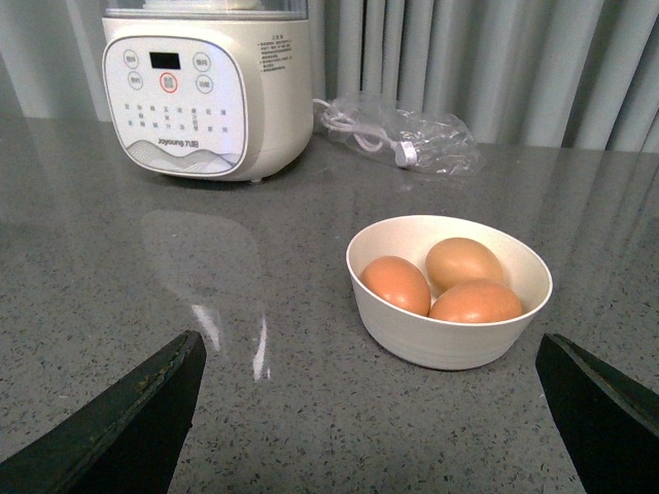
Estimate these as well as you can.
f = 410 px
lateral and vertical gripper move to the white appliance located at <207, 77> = 122 mm to the left; 21 mm up
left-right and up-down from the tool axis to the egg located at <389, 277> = 26 mm to the right; 62 mm down
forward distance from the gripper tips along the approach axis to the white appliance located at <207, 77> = 327 mm
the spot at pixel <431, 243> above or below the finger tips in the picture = above
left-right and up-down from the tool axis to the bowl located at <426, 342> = 41 mm to the right; 74 mm down
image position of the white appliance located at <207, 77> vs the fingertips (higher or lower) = higher
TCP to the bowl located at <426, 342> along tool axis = 82 mm
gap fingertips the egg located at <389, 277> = 140 mm
